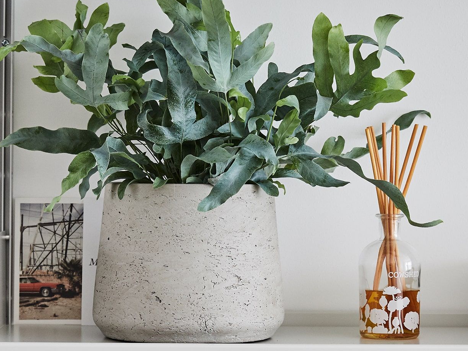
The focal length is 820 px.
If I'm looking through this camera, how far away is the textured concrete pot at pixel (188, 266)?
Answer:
About 75.2 centimeters
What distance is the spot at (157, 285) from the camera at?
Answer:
About 75.3 centimeters
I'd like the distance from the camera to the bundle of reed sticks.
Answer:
About 83.1 centimeters
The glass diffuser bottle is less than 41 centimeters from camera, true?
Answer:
Nope
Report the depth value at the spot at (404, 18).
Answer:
About 94.2 centimeters
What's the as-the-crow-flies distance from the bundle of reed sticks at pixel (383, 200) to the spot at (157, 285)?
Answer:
About 24.9 centimeters
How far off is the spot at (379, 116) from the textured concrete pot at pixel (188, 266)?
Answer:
About 31.2 centimeters
